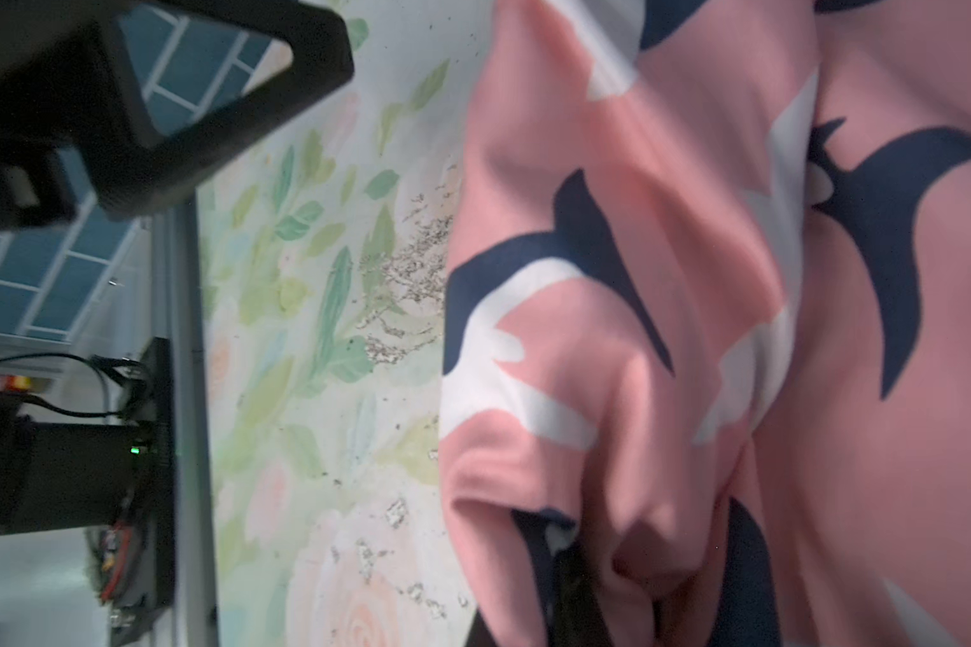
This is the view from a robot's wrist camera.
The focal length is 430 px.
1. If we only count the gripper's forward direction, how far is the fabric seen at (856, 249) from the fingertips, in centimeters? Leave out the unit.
3.1
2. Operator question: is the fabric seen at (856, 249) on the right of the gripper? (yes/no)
Yes.
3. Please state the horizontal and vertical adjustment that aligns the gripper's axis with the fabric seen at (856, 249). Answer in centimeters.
right: 7.6, then up: 5.5
